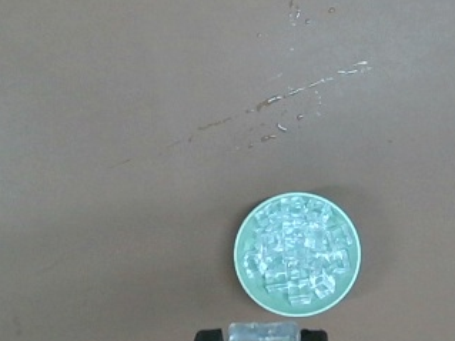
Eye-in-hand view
I'm about to grab the green bowl located at (295, 271). How wide is it, in centimetres? Roughly is fine. -> About 13cm
How much distance separates the camera from the green bowl located at (295, 271), in centimetres? Roughly is fine. -> About 61cm
